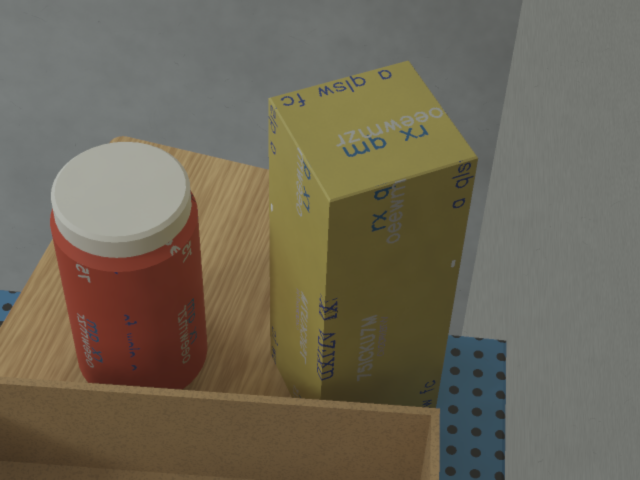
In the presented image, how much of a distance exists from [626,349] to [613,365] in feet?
0.126

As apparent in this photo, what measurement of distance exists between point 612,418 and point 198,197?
45.61 inches

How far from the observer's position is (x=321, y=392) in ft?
2.056

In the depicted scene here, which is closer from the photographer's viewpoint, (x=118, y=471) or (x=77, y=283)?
(x=77, y=283)

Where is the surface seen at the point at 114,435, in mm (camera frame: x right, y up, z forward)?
(-103, -98, 630)

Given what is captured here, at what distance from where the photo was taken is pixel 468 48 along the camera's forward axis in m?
0.978

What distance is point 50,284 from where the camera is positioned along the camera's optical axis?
0.739 meters

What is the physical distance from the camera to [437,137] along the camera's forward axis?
548mm

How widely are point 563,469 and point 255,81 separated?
0.927m

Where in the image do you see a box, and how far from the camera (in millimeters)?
(365, 237), 549 millimeters

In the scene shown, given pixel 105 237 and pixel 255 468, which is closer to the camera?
pixel 105 237

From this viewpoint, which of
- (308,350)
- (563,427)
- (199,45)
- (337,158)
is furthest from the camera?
(563,427)

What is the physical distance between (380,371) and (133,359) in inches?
5.03

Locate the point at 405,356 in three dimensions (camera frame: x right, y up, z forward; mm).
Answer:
(43, -59, 635)

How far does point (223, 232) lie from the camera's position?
76.9 centimetres

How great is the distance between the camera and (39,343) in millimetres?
710

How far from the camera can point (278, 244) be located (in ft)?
2.037

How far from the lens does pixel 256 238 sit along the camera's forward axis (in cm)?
76.7
